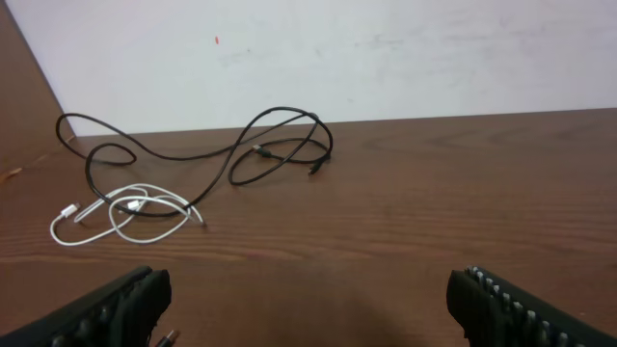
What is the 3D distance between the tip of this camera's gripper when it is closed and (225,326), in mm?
204

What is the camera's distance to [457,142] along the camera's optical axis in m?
0.504

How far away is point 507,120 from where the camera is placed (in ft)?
1.822

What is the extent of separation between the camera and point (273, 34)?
540mm

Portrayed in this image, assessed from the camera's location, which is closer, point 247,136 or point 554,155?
point 554,155

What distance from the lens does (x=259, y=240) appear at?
347 mm

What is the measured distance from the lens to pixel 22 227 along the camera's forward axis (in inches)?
15.64

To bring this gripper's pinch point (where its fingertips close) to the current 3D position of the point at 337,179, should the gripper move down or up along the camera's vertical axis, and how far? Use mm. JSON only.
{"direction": "up", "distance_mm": 25}

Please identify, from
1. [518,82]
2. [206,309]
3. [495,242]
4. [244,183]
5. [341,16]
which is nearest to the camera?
[206,309]

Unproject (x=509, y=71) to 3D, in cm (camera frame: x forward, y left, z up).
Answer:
(54.3, -34.8, 17.9)

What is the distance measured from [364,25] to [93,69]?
515 mm

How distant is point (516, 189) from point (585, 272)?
129 millimetres

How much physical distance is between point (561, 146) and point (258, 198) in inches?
17.95

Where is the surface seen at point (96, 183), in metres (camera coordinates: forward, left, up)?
(0.484, 0.334, -0.015)

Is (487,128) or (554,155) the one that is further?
(487,128)

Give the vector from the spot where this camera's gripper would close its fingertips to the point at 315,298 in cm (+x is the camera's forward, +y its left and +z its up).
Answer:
(18.3, -0.5, -7.7)

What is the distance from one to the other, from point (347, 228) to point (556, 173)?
0.298 m

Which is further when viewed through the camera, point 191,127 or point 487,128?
point 191,127

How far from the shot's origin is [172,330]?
26.2cm

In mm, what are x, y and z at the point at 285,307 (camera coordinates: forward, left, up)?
(272, 22, -117)

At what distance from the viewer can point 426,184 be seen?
0.412m

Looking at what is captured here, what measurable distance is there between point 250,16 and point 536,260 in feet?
1.730

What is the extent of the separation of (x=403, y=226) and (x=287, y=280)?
14.2cm

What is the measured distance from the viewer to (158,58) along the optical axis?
577mm

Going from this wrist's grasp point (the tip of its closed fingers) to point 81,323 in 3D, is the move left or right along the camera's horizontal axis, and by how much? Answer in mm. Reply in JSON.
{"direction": "left", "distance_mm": 44}

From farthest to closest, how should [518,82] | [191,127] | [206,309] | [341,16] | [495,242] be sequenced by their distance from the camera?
[191,127] → [518,82] → [341,16] → [495,242] → [206,309]

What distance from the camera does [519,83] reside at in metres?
0.554
